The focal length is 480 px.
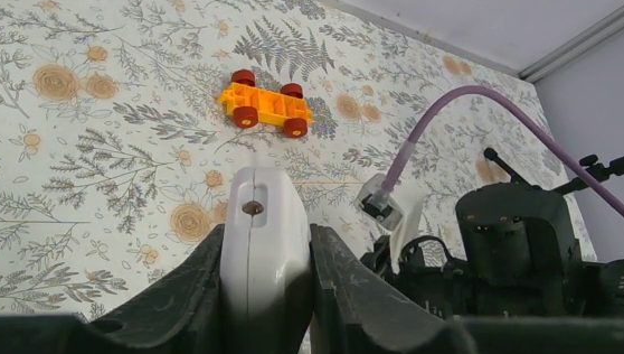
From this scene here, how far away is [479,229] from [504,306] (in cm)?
7.0

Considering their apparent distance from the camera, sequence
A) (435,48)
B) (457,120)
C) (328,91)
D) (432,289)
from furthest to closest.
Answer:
(435,48) → (457,120) → (328,91) → (432,289)

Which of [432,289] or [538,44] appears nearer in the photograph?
[432,289]

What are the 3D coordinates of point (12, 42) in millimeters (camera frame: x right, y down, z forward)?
(-278, -125, 428)

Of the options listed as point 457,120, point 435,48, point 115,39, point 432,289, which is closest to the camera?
point 432,289

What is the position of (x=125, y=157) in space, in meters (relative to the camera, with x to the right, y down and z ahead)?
(-0.176, -0.019, 0.444)

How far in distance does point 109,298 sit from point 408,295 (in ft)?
0.805

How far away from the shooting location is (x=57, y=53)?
447 millimetres

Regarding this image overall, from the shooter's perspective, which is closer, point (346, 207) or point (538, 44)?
point (346, 207)

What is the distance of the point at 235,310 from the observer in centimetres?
10.0

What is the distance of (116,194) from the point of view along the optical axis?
16.70 inches

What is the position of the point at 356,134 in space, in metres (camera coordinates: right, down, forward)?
(0.057, -0.055, 0.634)

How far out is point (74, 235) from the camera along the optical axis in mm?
389

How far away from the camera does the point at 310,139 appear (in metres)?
0.584

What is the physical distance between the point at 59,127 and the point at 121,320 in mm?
404

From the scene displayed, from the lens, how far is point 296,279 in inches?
4.20

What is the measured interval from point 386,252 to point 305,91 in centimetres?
28.2

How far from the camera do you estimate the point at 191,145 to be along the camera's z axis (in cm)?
48.9

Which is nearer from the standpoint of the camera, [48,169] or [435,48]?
[48,169]

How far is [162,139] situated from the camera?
0.472 metres

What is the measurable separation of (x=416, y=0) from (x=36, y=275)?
0.678m

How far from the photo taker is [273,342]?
105 mm

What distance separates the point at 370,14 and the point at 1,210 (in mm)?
606
